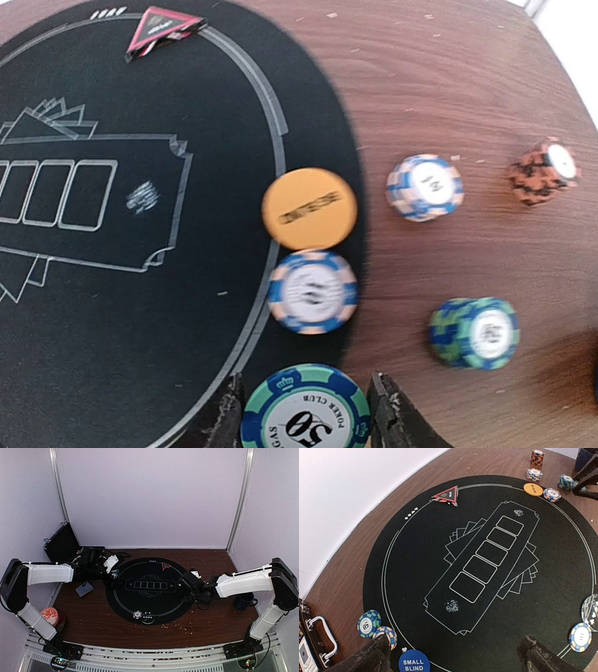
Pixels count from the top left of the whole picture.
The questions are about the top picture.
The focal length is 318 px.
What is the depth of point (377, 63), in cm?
23.0
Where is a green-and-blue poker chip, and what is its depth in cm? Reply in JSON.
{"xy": [303, 403], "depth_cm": 8.3}
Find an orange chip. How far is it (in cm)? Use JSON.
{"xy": [545, 171], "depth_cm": 17.0}
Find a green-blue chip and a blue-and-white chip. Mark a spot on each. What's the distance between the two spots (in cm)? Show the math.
Green-blue chip: at (475, 332), depth ≈ 14.0 cm
Blue-and-white chip: at (313, 291), depth ≈ 14.9 cm
Difference in the image plane ≈ 8.7 cm
Depth difference = 14.9 - 14.0 = 0.9 cm
Straight-line distance = sqrt(difference in the image plane^2 + depth difference^2) = sqrt(8.7^2 + 0.9^2) = 8.7 cm
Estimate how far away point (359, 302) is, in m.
0.165
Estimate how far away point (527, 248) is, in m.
0.188
